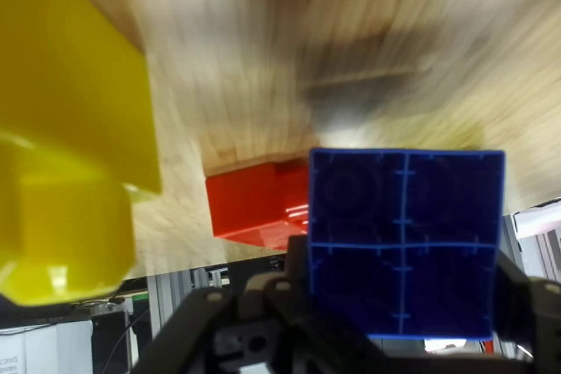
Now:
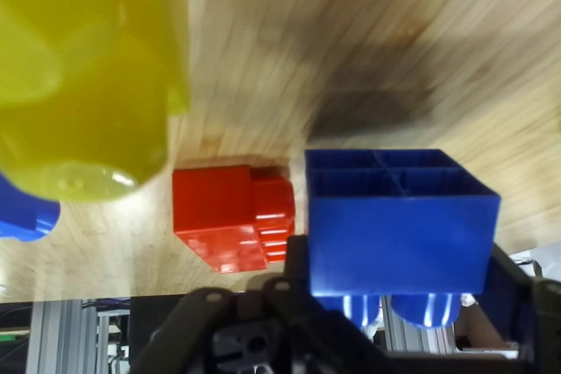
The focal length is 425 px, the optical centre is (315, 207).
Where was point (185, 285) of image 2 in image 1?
[267, 249]
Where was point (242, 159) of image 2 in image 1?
[263, 158]
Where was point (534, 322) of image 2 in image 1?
on the gripper
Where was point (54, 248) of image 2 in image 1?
[140, 242]
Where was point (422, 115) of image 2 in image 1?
[431, 91]
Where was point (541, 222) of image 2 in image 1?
out of view
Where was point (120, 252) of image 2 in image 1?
[195, 237]
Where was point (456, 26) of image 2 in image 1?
[426, 13]
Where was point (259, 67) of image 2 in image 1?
[236, 92]
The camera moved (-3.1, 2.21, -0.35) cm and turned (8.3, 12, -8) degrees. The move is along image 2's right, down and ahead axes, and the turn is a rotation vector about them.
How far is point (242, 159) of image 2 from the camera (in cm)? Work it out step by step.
Same point in image 1: (263, 158)
Lens distortion: small
Without the rotation = (263, 158) rotated by (-8.3, -12, 8) degrees = (173, 206)
Disparity in x = 173 - 242 = -69 px
Pixels from centre = 173 - 315 = -142 px
Depth = (focal length * move right - pixels from centre * move ahead) / disparity = (425 * (-3.1) - (-142) * (-0.35)) / (-69) = (-1317.5 - 49.7) / (-69) = -1367.2 / (-69) = 19.8 cm
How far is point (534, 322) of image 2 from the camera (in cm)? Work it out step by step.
Same point in image 1: it moves with the camera, so can't triangulate
Depth by eye ≈ 9.9 cm
